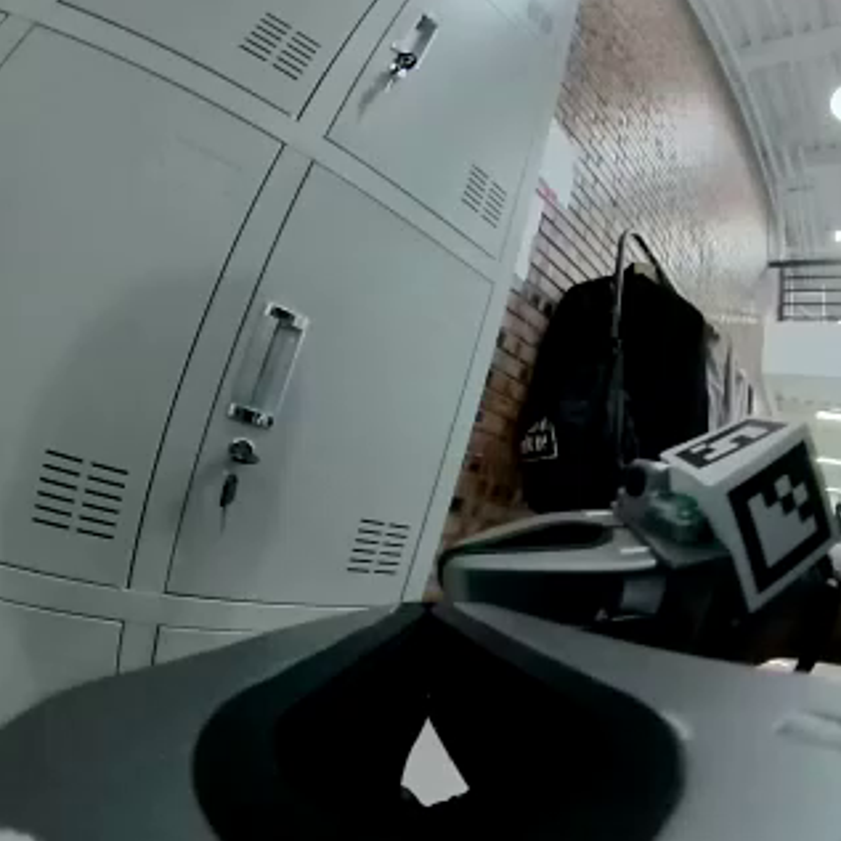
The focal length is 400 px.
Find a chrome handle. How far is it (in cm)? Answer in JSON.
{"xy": [269, 372], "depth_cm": 33.5}
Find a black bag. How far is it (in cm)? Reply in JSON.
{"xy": [616, 391], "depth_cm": 106.6}
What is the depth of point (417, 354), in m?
0.43
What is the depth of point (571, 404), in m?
1.14
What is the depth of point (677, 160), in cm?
205.4
